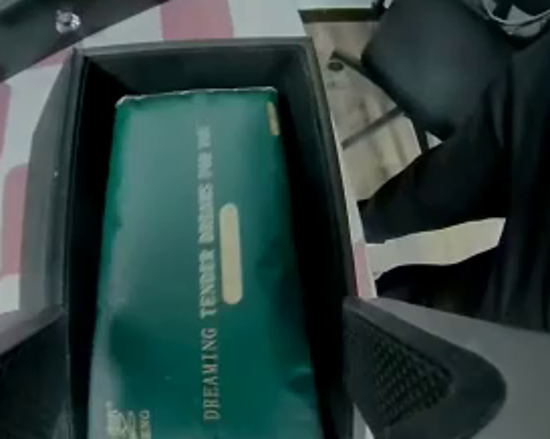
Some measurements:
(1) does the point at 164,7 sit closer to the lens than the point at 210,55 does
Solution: no
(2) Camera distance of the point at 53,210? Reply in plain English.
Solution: The depth is 10.2 cm.
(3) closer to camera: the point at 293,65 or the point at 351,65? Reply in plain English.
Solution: Looks like the point at 293,65.
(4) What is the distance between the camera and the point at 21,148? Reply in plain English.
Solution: It's 18.5 cm away.
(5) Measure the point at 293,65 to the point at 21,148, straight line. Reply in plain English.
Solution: Approximately 21.8 cm.
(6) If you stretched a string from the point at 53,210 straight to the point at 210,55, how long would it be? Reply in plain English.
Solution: ~10.3 cm
